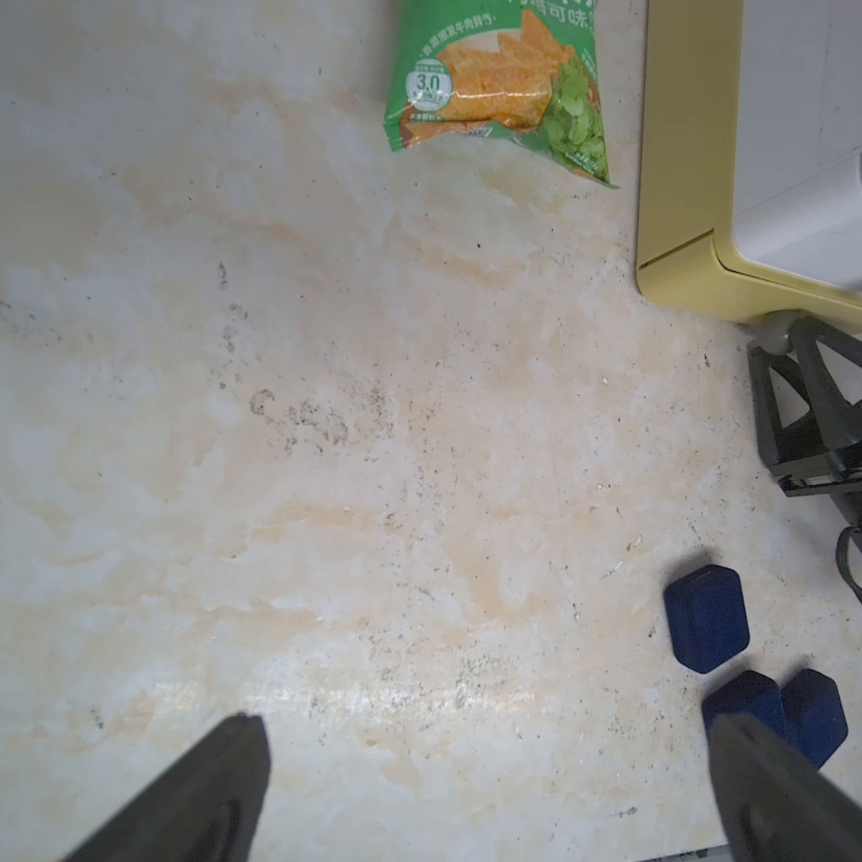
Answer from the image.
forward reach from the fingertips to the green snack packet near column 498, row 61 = 21.0 cm
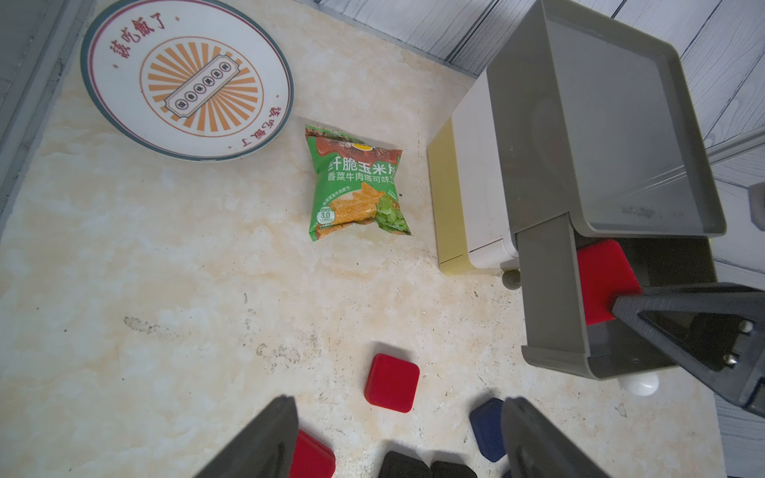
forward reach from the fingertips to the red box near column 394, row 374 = 16.1 cm
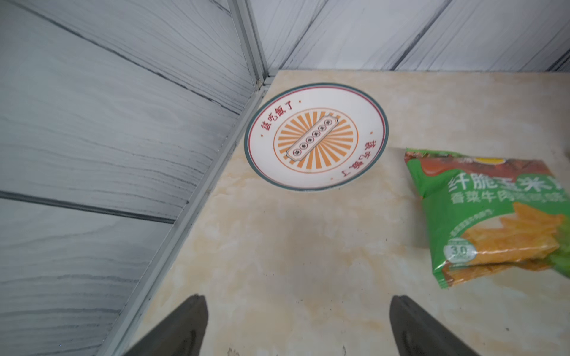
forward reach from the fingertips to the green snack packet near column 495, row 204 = 7.6 cm
